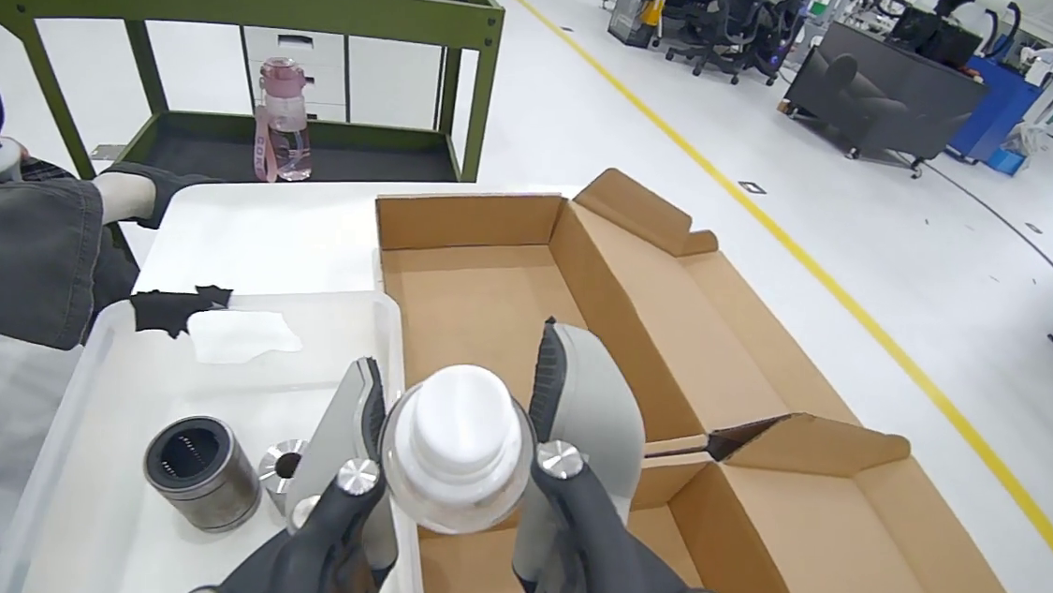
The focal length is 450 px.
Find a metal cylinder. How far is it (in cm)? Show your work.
Location: (176, 456)
Edges: (163, 430), (249, 516)
Span in pixels = √((249 − 163)² + (516 − 430)²) = 122 px
Real span ≈ 8.0 cm
Depth = focal length × real span / span in pixels = 450 × 8.0 / 122 = 29.5 cm
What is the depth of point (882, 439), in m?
0.363
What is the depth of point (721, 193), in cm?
207.9
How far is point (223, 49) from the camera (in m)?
2.455
